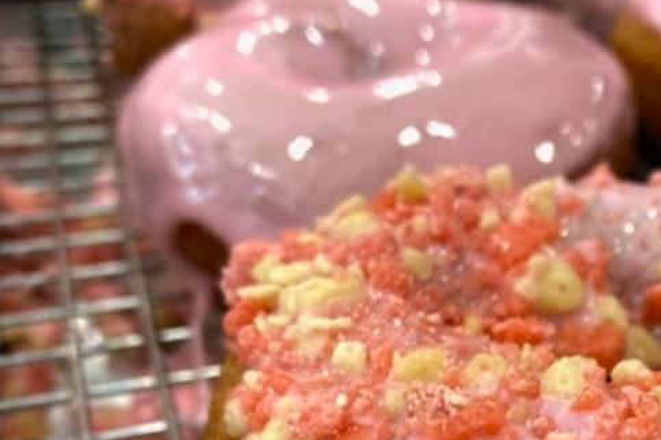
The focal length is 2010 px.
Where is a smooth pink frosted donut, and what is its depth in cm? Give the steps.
Pixel: (357, 103)
Opposite edges: (119, 140), (620, 70)
Size in pixels = √((620 − 119)² + (140 − 70)²) = 506 px
True size ≈ 8.5 cm
Depth = focal length × true size ÷ size in pixels = 2010 × 8.5 ÷ 506 = 33.8 cm
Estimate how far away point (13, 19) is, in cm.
45.3
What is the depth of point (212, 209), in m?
0.33
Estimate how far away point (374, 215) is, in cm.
28.8
